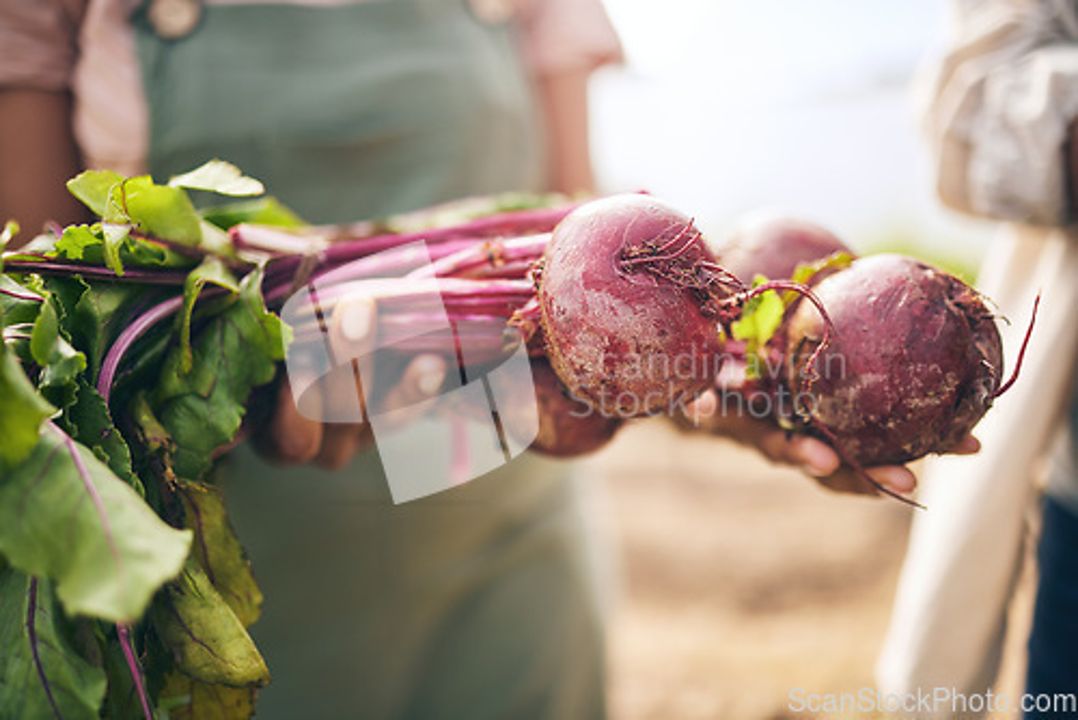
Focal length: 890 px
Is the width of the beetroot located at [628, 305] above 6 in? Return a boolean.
False
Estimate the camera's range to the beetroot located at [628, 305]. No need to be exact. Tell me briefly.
Approximately 13 in.
